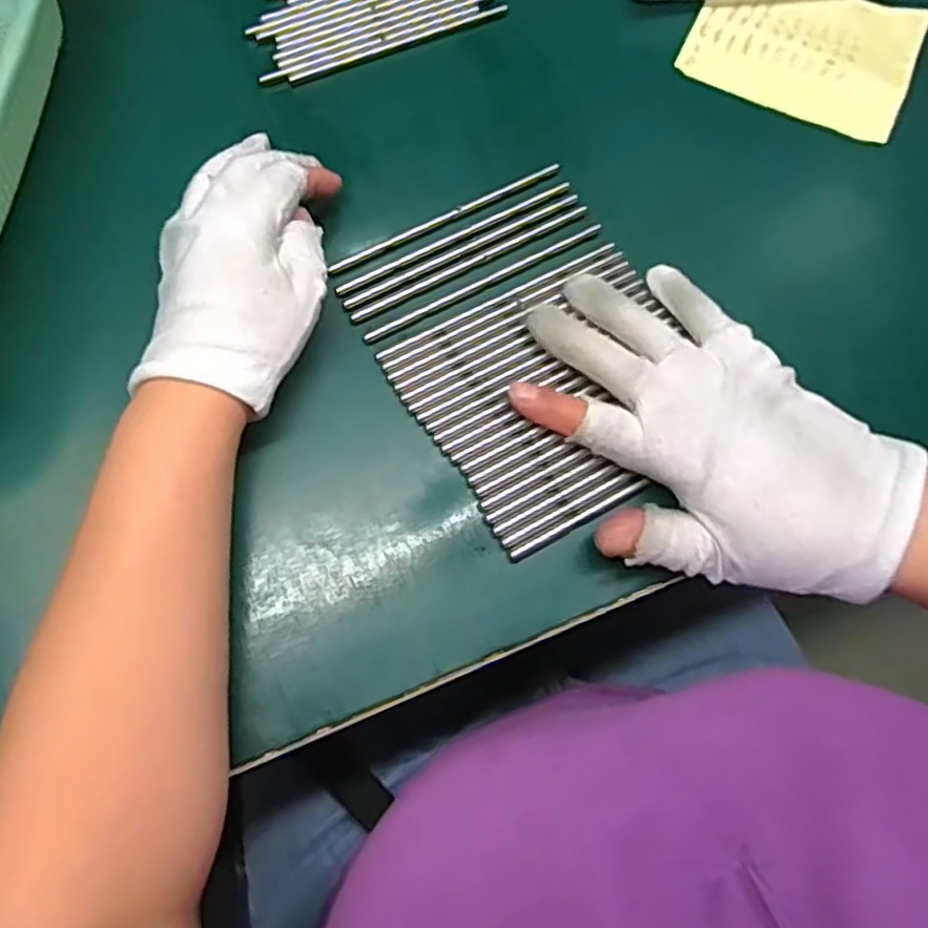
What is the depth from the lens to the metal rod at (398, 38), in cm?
42.6
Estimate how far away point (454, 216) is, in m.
0.382
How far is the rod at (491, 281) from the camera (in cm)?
37.1
